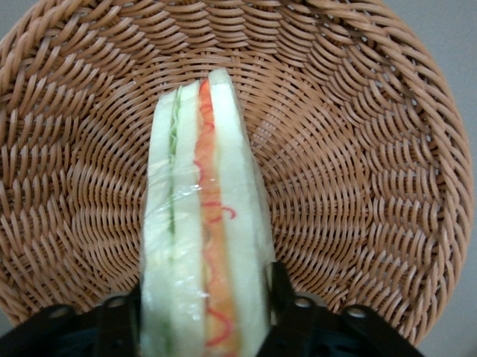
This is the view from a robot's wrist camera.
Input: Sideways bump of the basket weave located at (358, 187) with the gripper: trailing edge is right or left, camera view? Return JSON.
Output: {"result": "left"}
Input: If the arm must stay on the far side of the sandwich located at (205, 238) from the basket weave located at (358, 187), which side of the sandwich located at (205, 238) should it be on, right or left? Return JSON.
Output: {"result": "left"}
